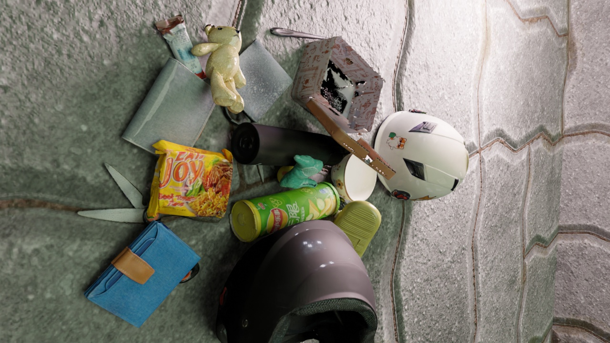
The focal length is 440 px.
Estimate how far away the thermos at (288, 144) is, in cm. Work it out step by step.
Edges: (230, 142), (348, 152)
True span parallel to the image plane ≈ 21.1 cm
Span in pixels = sqrt((348 - 230)^2 + (152 - 142)^2) = 118 px
Depth = focal length * true span / span in pixels = 440 * 21.1 / 118 = 78.7 cm
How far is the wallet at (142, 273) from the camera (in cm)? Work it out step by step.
Edges: (178, 237), (109, 312)
True span parallel to the image plane ≈ 14.3 cm
Span in pixels = sqrt((178 - 109)^2 + (312 - 237)^2) = 102 px
Depth = focal length * true span / span in pixels = 440 * 14.3 / 102 = 61.7 cm
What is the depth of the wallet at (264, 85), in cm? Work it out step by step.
Edges: (284, 69), (243, 111)
True span parallel to the image plane ≈ 9.8 cm
Span in pixels = sqrt((284 - 243)^2 + (111 - 69)^2) = 59 px
Depth = focal length * true span / span in pixels = 440 * 9.8 / 59 = 73.1 cm
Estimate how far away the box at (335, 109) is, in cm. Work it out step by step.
Edges: (296, 73), (395, 173)
True span parallel to the image plane ≈ 26.6 cm
Span in pixels = sqrt((395 - 296)^2 + (173 - 73)^2) = 141 px
Depth = focal length * true span / span in pixels = 440 * 26.6 / 141 = 83.0 cm
